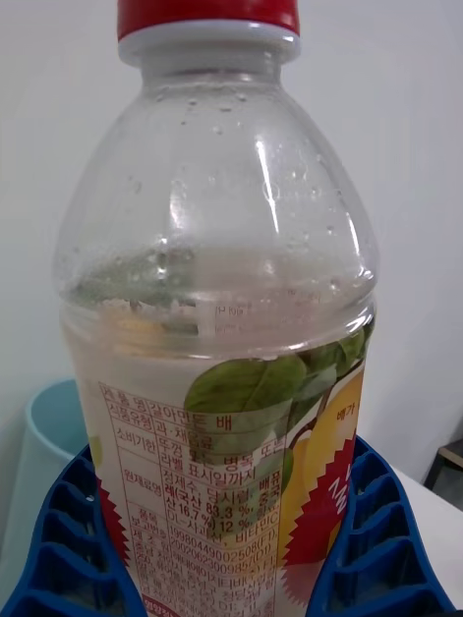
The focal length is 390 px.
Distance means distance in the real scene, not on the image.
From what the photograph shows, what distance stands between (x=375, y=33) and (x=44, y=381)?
1.938 feet

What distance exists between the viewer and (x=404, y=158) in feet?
2.13

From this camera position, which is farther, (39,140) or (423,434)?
(423,434)

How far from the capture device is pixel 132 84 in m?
0.34

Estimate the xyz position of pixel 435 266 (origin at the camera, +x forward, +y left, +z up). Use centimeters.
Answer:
(84.9, -45.1, 9.2)

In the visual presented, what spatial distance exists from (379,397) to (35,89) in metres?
0.85

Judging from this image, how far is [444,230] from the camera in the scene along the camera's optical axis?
81.7 cm

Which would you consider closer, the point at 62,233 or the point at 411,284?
the point at 62,233

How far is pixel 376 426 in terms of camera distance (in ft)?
3.04

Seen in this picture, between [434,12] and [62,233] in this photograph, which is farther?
[434,12]

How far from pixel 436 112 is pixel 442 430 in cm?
102.2

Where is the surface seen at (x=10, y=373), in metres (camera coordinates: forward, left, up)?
(0.351, 0.203, -0.060)

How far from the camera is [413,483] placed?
0.90 meters

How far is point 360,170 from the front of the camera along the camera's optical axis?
0.59m

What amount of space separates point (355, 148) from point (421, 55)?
186 millimetres

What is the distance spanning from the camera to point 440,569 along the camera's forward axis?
62.4 centimetres

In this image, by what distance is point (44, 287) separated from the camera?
1.142 ft
